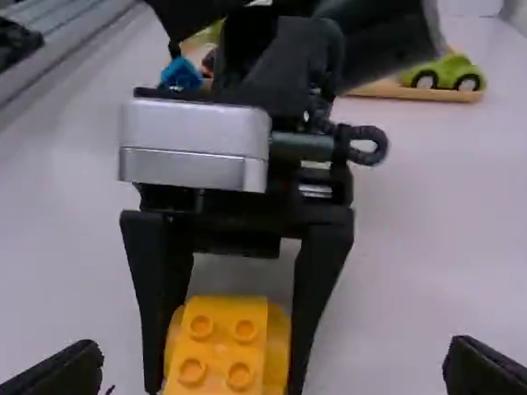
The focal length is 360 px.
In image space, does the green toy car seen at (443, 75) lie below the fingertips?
no

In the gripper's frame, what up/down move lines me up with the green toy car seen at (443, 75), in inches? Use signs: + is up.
1.9

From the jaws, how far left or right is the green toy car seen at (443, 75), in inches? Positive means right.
7.5

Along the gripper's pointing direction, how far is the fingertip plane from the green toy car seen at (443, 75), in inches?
14.8

